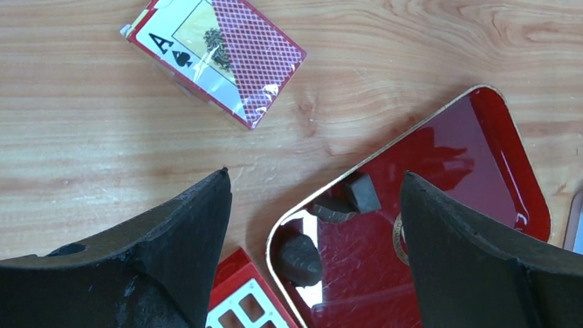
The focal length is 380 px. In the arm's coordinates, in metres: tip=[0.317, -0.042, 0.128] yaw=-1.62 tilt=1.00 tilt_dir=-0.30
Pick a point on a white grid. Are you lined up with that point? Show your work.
White grid: pixel (250, 288)
Where the gripper would land if lowered straight down: (252, 170)
Offset right in the image ≈ -0.007 m
Offset up in the image ≈ -0.069 m
Image right, in the arm's axes = (cos(yaw), sin(yaw)) = (cos(-1.62), sin(-1.62)) = (-0.049, -0.999)
Image up, in the arm's axes = (-sin(yaw), cos(yaw)) = (0.999, -0.049)
Move = offset right × image right + offset up × image up = -0.007 × (-0.049, -0.999) + (-0.069) × (0.999, -0.049) = (-0.069, 0.010) m
Target = tip + move = (0.317, -0.042) + (-0.069, 0.010) = (0.248, -0.032) m
Length of the move = √((-0.069)² + 0.010²) = 0.070 m
Lined up (within 0.02 m)? 0.070 ≥ 0.02, so no
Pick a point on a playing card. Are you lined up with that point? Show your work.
Playing card: pixel (199, 29)
Where the gripper would land if lowered straight down: (252, 170)
Offset right in the image ≈ -0.040 m
Offset up in the image ≈ 0.085 m
Image right, in the arm's axes = (cos(yaw), sin(yaw)) = (cos(-1.62), sin(-1.62)) = (-0.049, -0.999)
Image up, in the arm's axes = (-sin(yaw), cos(yaw)) = (0.999, -0.049)
Move = offset right × image right + offset up × image up = -0.040 × (-0.049, -0.999) + 0.085 × (0.999, -0.049) = (0.087, 0.036) m
Target = tip + move = (0.317, -0.042) + (0.087, 0.036) = (0.404, -0.006) m
Length of the move = √(0.087² + 0.036²) = 0.094 m
Lined up (within 0.02 m)? 0.094 ≥ 0.02, so no
